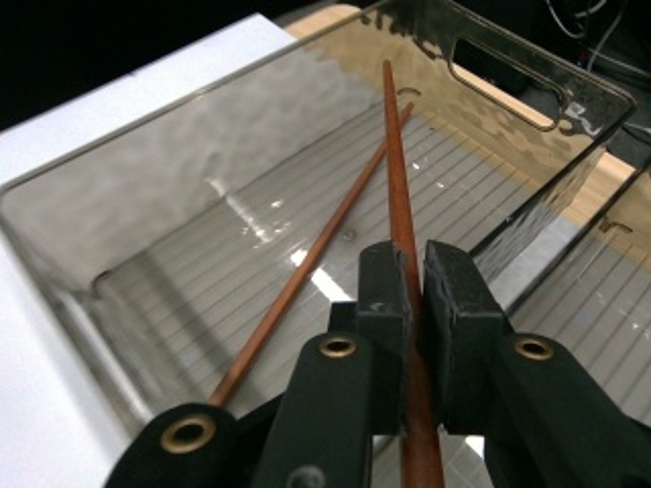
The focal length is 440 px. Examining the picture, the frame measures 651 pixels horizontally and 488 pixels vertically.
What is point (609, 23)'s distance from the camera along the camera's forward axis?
1220 millimetres

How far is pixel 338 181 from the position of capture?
284mm

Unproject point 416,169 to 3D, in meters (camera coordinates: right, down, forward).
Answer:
(0.060, -0.049, 0.286)

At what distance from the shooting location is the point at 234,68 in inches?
13.97

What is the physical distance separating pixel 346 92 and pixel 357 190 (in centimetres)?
7.0

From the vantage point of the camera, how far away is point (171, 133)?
0.23m

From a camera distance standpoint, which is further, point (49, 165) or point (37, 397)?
point (37, 397)

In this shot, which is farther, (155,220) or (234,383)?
(155,220)

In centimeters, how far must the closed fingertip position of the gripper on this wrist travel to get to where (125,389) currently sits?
10.6

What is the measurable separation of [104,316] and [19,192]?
71 mm

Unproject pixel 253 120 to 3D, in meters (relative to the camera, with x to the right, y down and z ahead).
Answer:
(-0.041, -0.071, 0.260)

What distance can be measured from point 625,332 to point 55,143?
1.229ft

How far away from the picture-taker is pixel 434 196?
0.27 metres

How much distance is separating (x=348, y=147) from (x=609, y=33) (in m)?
1.34

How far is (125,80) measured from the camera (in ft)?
1.17

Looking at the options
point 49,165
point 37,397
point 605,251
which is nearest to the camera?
point 49,165

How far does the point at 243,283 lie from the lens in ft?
0.81

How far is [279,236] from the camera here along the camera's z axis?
10.37 inches

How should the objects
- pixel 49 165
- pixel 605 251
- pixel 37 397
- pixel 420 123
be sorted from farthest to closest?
pixel 420 123 > pixel 605 251 > pixel 37 397 > pixel 49 165

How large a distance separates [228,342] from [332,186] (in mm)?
115

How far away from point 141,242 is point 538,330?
22.3 centimetres

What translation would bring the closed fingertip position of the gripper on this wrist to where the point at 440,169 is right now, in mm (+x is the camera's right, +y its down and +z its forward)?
(57, -55, 174)

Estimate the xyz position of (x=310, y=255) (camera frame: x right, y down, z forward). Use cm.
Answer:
(-0.8, 0.6, 25.0)

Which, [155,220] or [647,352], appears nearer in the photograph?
[647,352]

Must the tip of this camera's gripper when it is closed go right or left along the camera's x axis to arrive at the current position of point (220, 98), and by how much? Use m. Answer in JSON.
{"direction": "left", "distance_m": 0.073}

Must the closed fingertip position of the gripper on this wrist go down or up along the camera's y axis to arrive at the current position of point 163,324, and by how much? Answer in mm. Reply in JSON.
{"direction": "down", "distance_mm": 35}

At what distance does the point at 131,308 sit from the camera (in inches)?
9.65
